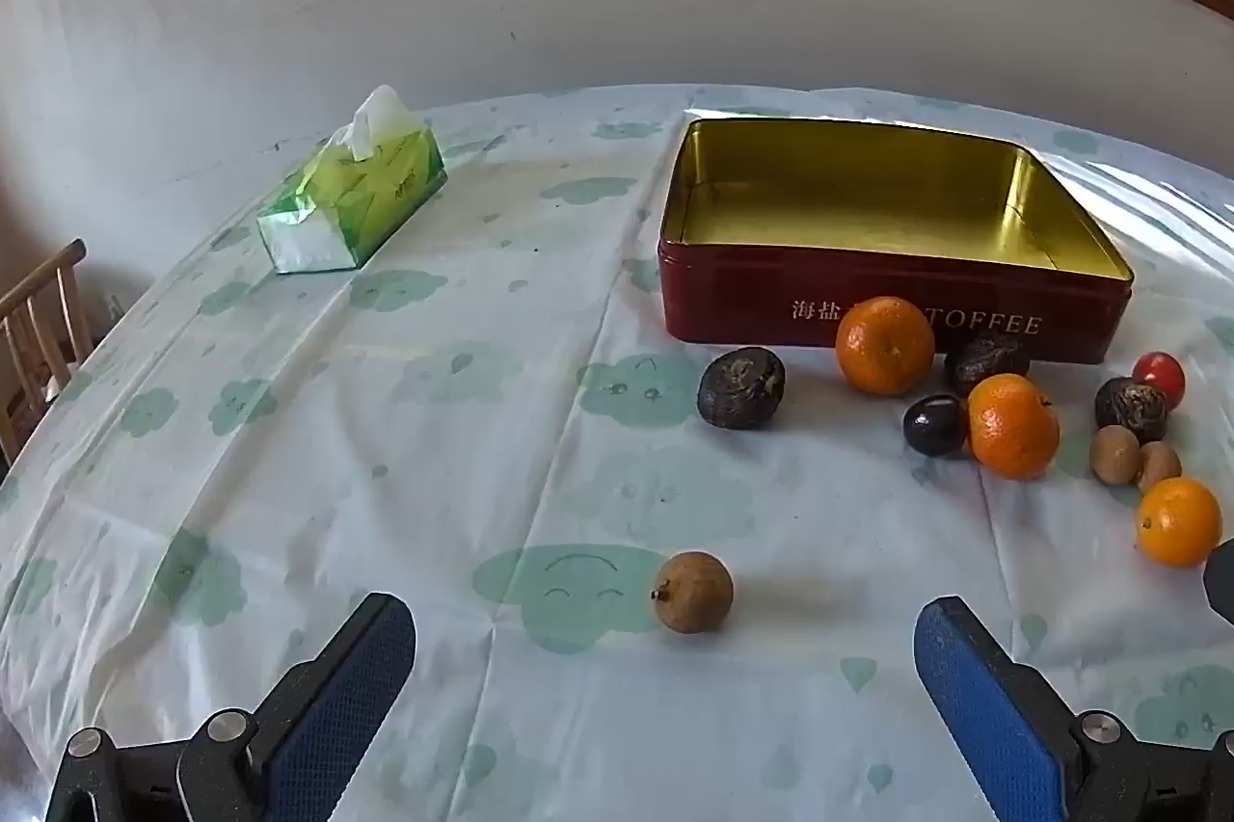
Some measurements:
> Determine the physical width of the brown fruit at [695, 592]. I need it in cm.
Roughly 2.4 cm.
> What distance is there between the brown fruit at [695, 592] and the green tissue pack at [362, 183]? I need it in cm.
Somewhere around 36.4 cm.
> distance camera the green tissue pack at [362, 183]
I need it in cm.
I'd say 35.5 cm.
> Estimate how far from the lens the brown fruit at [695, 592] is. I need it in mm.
167 mm or so.
